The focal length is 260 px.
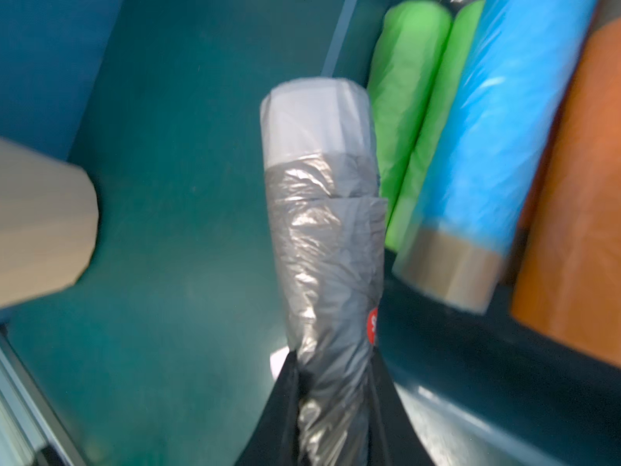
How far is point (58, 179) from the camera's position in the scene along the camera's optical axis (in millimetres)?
299

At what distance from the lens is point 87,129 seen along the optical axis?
14.06 inches

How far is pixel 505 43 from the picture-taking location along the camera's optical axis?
10.6 centimetres

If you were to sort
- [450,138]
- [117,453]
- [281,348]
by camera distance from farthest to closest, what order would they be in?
[117,453], [281,348], [450,138]

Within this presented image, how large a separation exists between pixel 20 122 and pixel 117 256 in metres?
0.205

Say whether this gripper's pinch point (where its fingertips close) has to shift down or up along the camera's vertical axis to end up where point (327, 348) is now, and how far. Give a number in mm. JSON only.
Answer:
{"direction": "up", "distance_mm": 18}

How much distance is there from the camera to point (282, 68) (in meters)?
0.241

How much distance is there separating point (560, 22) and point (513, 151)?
0.162 ft

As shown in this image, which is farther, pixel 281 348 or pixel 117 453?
pixel 117 453

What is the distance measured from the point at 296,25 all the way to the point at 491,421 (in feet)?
0.977

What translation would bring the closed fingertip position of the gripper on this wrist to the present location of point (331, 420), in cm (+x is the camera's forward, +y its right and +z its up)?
(-2.7, -0.2, 0.3)

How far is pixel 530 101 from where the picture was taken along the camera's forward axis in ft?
0.337

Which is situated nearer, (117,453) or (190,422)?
(190,422)

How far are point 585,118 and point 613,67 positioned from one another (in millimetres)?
18

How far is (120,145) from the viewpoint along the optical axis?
0.328m

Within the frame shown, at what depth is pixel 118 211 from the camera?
0.323 metres

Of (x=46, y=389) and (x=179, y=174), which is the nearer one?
(x=179, y=174)

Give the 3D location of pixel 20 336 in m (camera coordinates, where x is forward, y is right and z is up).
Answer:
(0.392, -0.416, -0.139)

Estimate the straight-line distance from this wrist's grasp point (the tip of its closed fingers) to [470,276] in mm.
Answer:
70

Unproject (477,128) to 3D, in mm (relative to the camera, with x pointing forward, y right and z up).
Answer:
(110, 73, 42)

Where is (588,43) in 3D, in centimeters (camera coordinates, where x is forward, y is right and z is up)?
(10.4, 11.7, 7.4)

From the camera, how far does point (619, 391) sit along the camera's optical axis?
144 mm

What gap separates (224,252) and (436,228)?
0.200m

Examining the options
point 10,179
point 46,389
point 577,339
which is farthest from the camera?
point 46,389

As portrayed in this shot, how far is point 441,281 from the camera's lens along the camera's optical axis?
11.4 cm

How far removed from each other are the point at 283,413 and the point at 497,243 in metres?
0.104

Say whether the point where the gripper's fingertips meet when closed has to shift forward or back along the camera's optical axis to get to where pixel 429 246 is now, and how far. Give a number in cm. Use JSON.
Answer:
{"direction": "forward", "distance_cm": 2.3}
